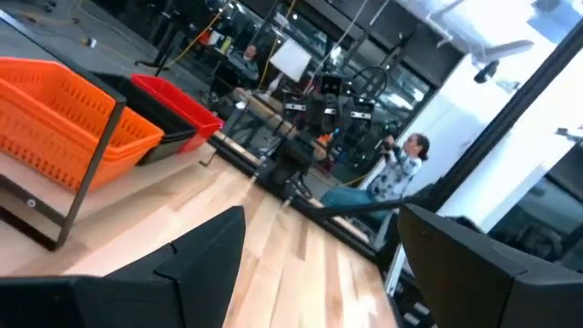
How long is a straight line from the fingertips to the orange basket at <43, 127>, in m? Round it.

About 0.29 m.

